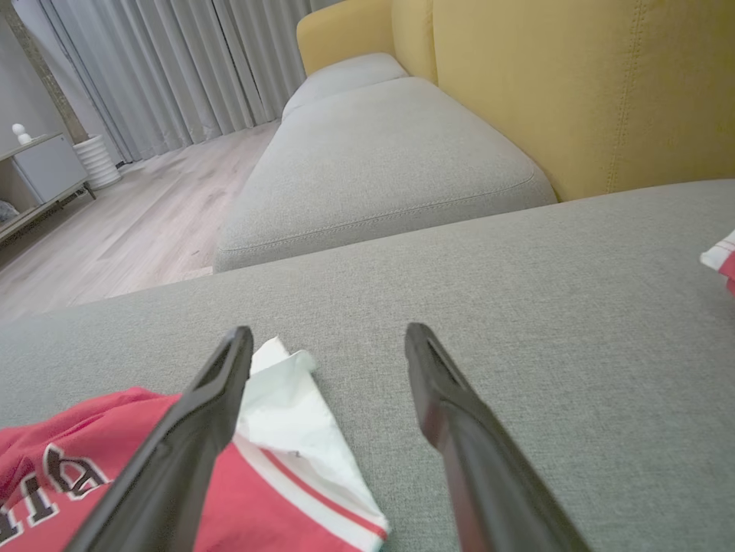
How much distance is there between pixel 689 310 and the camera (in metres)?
0.258

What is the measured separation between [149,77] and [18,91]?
3.380 ft

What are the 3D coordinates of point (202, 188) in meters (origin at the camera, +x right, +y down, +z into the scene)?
(-0.982, -0.519, 2.207)

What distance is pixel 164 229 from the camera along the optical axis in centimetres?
175.5

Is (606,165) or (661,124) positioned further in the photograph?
(606,165)

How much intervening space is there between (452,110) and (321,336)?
0.778m

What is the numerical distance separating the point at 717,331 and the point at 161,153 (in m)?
4.186

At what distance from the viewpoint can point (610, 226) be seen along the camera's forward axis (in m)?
0.363

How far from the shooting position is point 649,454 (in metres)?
0.189

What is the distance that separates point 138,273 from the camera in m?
1.412

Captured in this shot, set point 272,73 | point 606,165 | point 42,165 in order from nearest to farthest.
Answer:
point 606,165, point 42,165, point 272,73

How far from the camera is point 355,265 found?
1.278ft

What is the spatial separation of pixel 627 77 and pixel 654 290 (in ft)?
1.060

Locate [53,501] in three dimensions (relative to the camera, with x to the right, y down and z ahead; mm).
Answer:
(-172, 123, 176)

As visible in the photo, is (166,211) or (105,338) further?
(166,211)

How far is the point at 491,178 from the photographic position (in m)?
0.597

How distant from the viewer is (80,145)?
8.902 feet

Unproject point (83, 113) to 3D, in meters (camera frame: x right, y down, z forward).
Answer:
(-2.503, -1.444, 3.149)

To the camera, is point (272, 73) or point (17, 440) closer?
point (17, 440)

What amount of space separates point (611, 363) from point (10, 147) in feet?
11.481

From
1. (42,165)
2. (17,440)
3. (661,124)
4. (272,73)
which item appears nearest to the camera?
(17,440)

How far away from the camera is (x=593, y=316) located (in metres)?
0.267

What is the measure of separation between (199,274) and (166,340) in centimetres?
102.7
